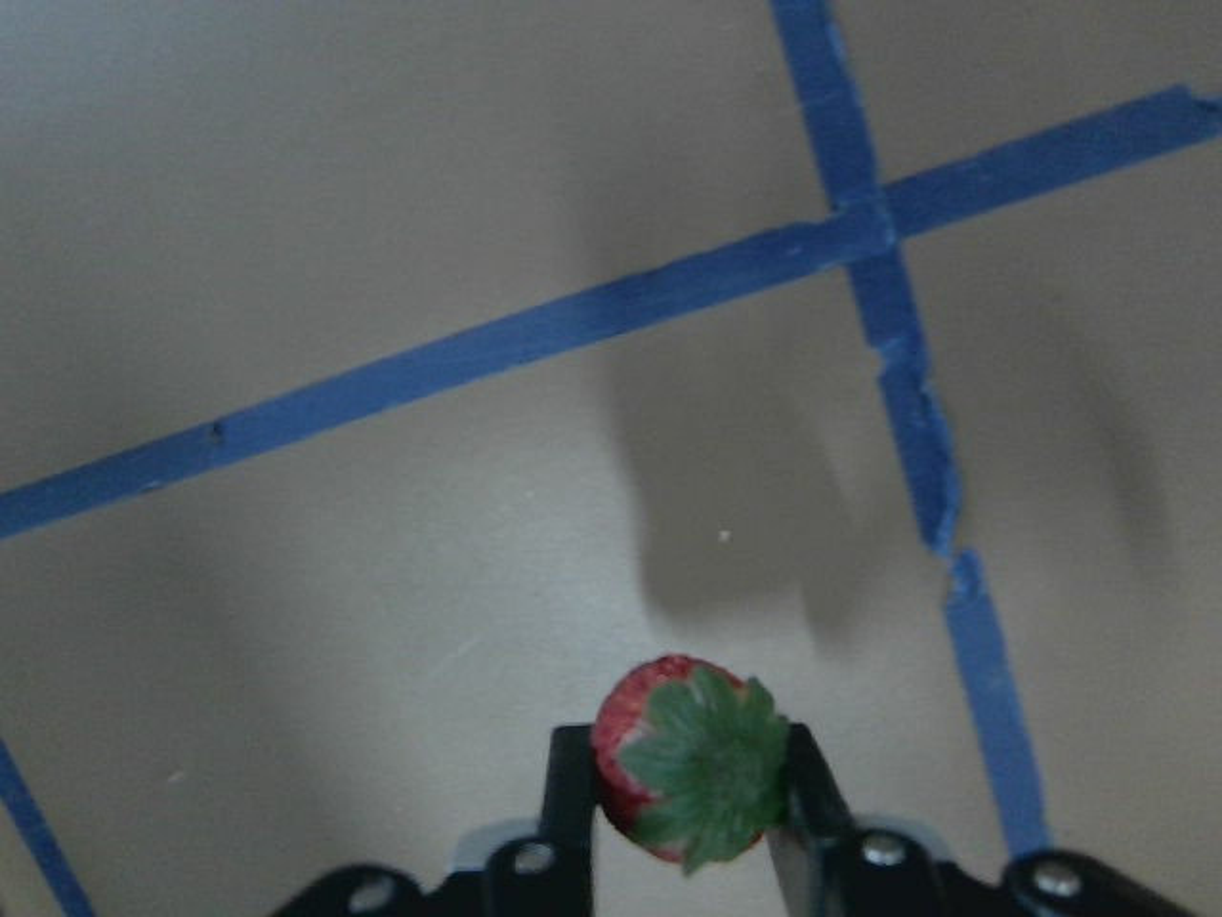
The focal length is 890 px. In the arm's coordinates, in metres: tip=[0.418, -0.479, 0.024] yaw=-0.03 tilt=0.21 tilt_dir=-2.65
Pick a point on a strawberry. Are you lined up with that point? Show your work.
Strawberry: at (690, 736)
Where the gripper would land: (680, 780)
Gap right in the picture: about 0.003 m
Gap up in the picture: about 0.022 m
Picture right, in the arm's axes = (cos(yaw), sin(yaw)) = (cos(-0.03), sin(-0.03)) = (1.000, -0.030)
Picture up, in the arm's axes = (-sin(yaw), cos(yaw)) = (0.030, 1.000)
Move = gap right * picture right + gap up * picture up = 0.003 * (1.000, -0.030) + 0.022 * (0.030, 1.000) = (0.004, 0.022) m
Target = tip + move = (0.418, -0.479) + (0.004, 0.022) = (0.422, -0.457) m
Length of the move = sqrt(0.004^2 + 0.022^2) = 0.022 m
Lined up (within 0.02 m)? 0.022 >= 0.02, so no
